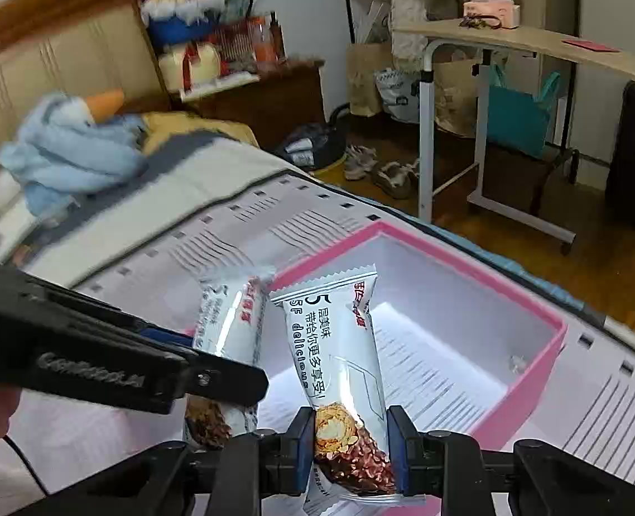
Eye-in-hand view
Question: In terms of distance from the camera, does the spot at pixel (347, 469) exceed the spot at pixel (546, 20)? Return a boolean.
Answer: False

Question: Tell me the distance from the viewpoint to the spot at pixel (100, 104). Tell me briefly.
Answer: That's 86.1 cm.

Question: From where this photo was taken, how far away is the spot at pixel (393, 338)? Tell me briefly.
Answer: I'd say 40.3 cm.

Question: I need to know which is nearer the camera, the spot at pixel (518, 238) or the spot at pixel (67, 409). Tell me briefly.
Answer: Closer: the spot at pixel (67, 409)

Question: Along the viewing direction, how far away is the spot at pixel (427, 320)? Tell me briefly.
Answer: 39.6 cm or so.

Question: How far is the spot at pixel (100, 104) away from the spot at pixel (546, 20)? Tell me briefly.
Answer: Roughly 151.6 cm.

